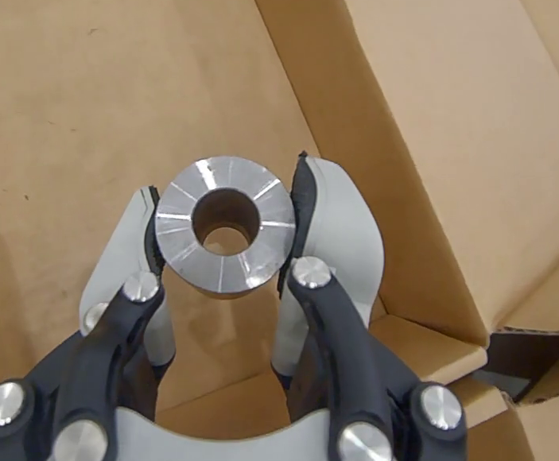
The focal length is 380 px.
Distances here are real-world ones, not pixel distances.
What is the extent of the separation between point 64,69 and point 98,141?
1.77 inches

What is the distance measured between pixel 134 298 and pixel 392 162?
0.113m

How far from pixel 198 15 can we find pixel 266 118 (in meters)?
0.071

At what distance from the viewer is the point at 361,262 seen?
102 mm

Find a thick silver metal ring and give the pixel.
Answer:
(225, 239)

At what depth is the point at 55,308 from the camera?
180 mm

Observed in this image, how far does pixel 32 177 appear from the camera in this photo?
0.591 ft

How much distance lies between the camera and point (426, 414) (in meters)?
0.074

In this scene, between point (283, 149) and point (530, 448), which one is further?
point (283, 149)

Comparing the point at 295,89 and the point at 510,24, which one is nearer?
the point at 295,89

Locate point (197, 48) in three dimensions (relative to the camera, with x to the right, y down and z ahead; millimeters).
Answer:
(-46, -101, 198)

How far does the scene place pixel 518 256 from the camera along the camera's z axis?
0.161 m

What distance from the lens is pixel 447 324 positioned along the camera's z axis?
0.528 feet

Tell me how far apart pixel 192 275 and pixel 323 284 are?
3.7 cm

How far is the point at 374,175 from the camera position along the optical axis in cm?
16.9

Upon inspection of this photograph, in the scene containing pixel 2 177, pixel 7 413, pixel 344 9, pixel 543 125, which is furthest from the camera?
pixel 543 125

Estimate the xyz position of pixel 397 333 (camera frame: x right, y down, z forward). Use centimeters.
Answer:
(5.1, 4.6, 18.0)

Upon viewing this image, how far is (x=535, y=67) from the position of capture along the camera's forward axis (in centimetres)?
24.7
